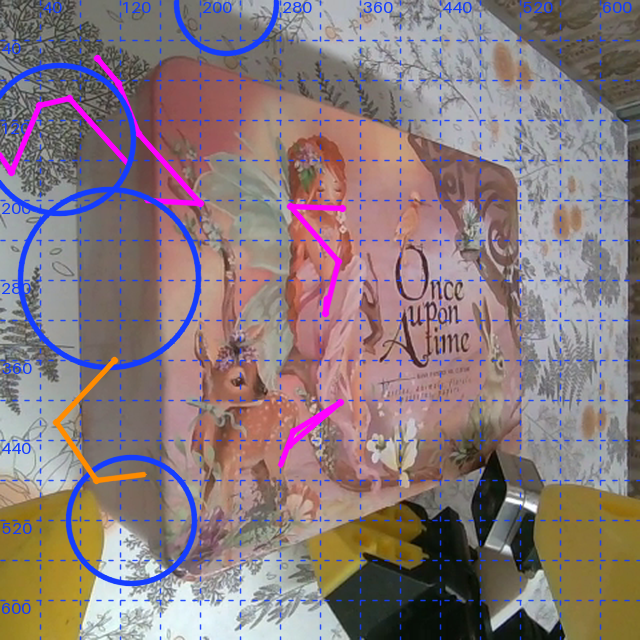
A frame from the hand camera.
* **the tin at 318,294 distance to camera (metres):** 0.212
